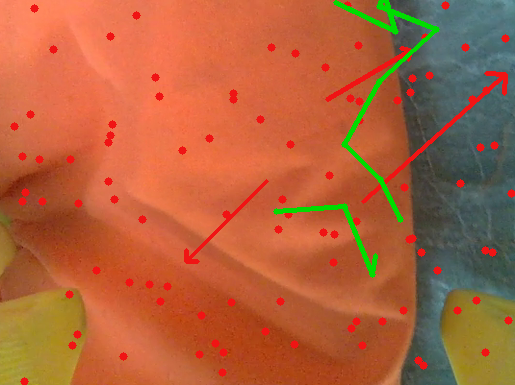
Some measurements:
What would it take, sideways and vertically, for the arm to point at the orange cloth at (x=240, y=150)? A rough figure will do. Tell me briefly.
About 0 inches to the left and 1 inch up.
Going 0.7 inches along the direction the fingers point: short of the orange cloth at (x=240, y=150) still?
Yes.
